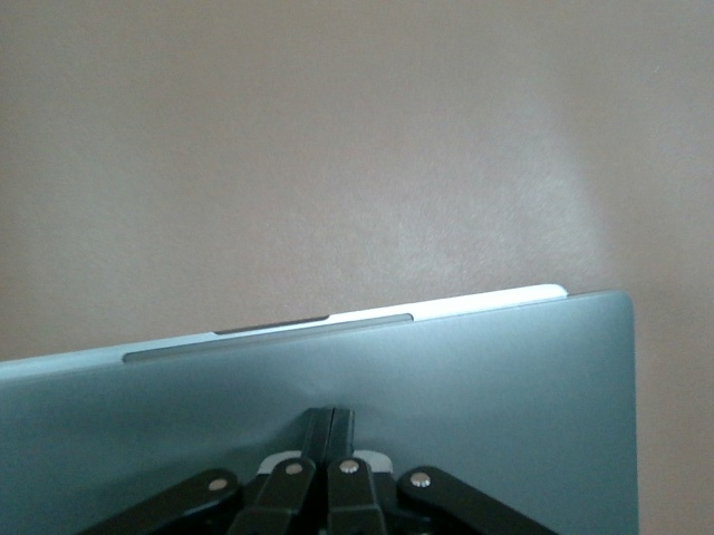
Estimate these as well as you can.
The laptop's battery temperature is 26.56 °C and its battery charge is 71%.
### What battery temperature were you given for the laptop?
26.56 °C

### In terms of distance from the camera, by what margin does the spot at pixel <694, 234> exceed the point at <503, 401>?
By about 5.5 centimeters.

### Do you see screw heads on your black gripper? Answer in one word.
Yes

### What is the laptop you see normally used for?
It is normally used for computing tasks such as writing, browsing the web and running software.

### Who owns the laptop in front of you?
I can't tell from the photo who owns it.

